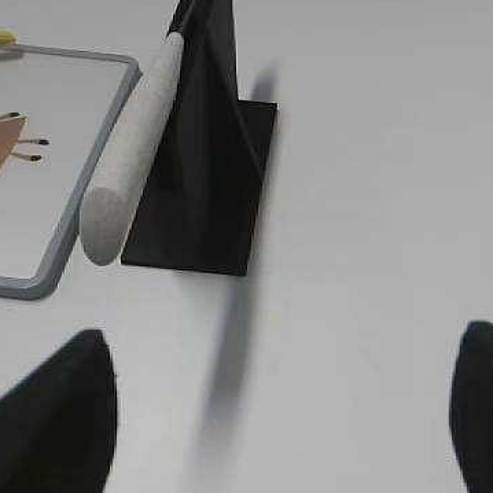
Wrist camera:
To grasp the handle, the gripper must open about 19 mm.
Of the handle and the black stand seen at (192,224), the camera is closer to the handle.
